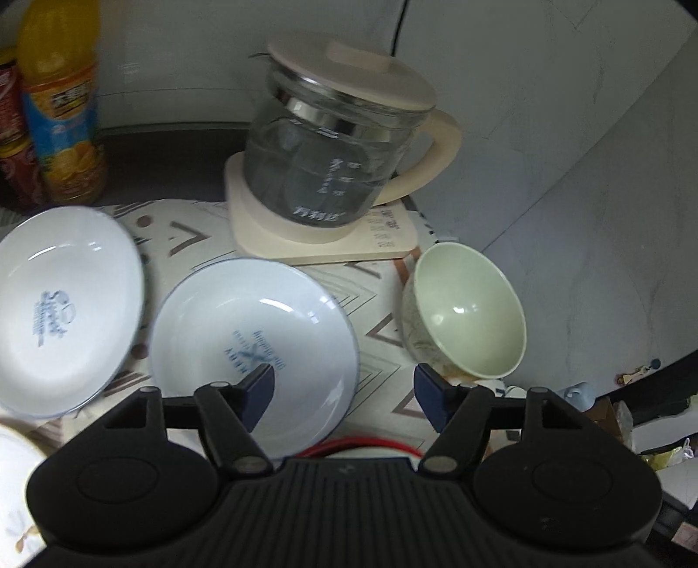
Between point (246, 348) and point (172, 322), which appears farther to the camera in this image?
point (246, 348)

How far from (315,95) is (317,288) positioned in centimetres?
16.2

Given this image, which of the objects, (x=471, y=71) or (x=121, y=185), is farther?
(x=471, y=71)

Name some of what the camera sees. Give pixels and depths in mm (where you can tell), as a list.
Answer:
- pale green bowl [469,313]: 354 mm
- floral plate [13,490]
- glass kettle [332,157]

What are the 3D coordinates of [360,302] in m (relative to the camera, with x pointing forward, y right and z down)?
(0.334, 0.014, 0.010)

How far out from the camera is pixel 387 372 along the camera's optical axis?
30.6 cm

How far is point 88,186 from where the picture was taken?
0.805 ft

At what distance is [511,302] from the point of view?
328 mm

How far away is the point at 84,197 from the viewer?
249 mm

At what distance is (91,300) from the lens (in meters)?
0.226

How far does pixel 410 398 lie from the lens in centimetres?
30.0

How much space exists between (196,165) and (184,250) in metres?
0.119

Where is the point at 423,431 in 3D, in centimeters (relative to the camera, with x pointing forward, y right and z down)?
(28.7, 7.4, 13.4)

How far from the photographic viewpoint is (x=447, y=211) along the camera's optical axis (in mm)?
699

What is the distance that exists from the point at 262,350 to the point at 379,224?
19.6 cm

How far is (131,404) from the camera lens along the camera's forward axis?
0.078 metres

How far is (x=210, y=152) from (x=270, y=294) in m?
0.200

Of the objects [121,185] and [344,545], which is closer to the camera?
[344,545]
